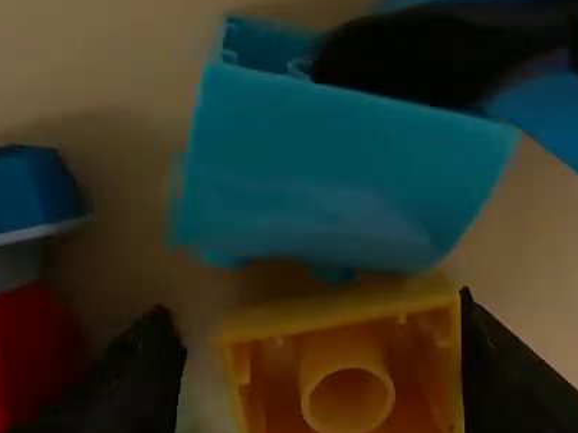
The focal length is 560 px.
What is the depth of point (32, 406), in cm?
7.4
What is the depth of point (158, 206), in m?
0.09
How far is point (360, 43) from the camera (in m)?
0.06
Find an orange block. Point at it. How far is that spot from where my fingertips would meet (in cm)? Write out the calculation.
Where the fingertips would meet: at (307, 338), depth ≈ 9.5 cm
Orange block: at (344, 380), depth ≈ 8.2 cm
Forward = object depth − fingertip depth = 8.2 − 9.5 = -1.3 cm
Right of the fingertips ≈ 0.5 cm
Down from the fingertips ≈ 0.1 cm
Straight-line distance = √(forward² + right² + down²) = √((-1.3)² + 0.5² + 0.1²) = 1.4 cm
